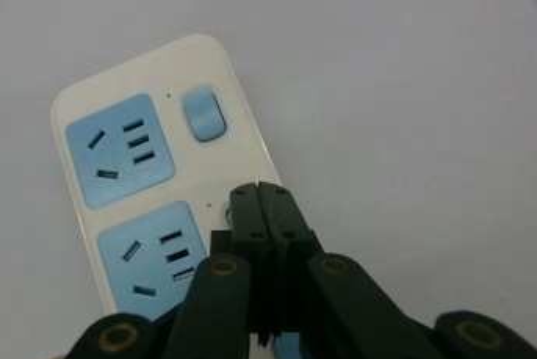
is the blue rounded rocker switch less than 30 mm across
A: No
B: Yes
B: Yes
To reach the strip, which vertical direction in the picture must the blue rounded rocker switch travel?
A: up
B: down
B: down
